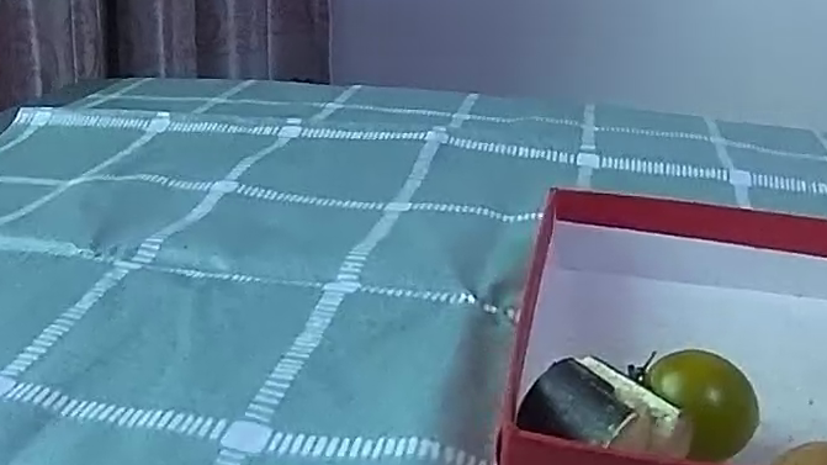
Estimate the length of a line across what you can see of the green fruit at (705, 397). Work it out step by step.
True size ≈ 3.3 cm
Edge pixels: (677, 352), (740, 450)
Apparent size = √((740 − 677)² + (450 − 352)²) = 117 px
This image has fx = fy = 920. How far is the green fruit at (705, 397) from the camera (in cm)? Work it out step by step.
Distance = focal length × true size ÷ apparent size = 920 × 3.3 ÷ 117 = 25.9 cm
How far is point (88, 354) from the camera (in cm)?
29.9
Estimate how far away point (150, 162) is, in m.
0.50
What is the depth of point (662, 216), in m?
0.37
